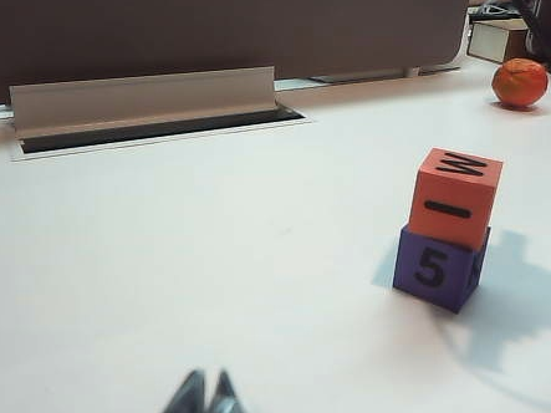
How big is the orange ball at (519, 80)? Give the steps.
True size ≈ 7.1 cm
Edge pixels: (519, 59), (519, 106)
Size in the image = 106 - 59 = 47 px
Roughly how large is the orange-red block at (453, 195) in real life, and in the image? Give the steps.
True size ≈ 6.6 cm
Edge pixels: (443, 240), (463, 154)
Size in the image = sqrt((463 - 443)^2 + (240 - 154)^2) = 88 px
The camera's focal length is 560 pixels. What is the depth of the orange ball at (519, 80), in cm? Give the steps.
Depth = focal length * true size / size in the image = 560 * 7.1 / 47 = 84.6 cm
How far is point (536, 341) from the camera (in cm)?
38.4
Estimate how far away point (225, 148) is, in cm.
68.1
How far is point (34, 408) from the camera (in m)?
0.315
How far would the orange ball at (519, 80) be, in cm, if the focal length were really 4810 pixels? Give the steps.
Depth = focal length * true size / size in the image = 4810 * 7.1 / 47 = 726.6 cm
